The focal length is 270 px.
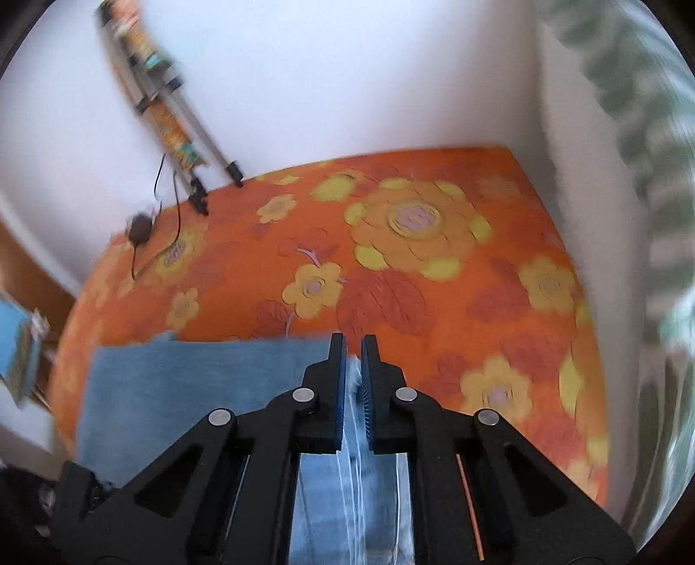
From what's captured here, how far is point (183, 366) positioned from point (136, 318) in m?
0.235

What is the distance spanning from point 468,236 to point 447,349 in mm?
132

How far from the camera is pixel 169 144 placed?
1.237 ft

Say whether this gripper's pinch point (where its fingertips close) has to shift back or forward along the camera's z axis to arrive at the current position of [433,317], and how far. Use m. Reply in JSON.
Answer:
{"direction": "forward", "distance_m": 0.104}

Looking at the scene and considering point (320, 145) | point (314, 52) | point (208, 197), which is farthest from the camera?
point (208, 197)

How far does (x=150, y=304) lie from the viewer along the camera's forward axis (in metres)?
0.357

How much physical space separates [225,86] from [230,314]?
1.172 ft

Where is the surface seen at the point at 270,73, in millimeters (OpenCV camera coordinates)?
(-116, -306, 306)

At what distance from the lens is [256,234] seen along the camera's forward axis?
36.9 cm

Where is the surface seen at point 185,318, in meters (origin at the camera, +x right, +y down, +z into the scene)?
(-0.220, 0.056, 0.313)

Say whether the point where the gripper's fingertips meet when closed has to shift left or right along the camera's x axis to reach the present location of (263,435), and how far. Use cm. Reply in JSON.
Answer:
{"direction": "left", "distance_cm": 2.4}

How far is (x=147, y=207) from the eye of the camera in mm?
556

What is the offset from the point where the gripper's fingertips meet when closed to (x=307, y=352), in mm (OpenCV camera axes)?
(-30, 17, 54)

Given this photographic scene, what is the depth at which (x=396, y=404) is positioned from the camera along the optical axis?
76 mm

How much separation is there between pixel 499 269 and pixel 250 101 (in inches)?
16.87

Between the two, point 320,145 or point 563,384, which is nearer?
point 563,384

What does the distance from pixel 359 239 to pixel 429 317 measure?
125 mm

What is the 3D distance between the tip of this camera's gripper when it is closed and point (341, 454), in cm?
8.3

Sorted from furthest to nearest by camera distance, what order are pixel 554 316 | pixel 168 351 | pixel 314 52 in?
pixel 314 52, pixel 168 351, pixel 554 316

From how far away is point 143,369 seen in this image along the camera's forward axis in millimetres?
243

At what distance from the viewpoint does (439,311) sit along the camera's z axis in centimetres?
23.5

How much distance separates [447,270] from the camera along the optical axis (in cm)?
25.6

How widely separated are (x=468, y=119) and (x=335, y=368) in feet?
1.369

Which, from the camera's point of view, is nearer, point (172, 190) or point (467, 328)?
point (467, 328)

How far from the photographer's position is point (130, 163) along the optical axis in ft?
1.428

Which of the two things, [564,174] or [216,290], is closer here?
[564,174]

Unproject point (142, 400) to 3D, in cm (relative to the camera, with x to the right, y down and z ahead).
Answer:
(-24.2, 14.5, 22.3)
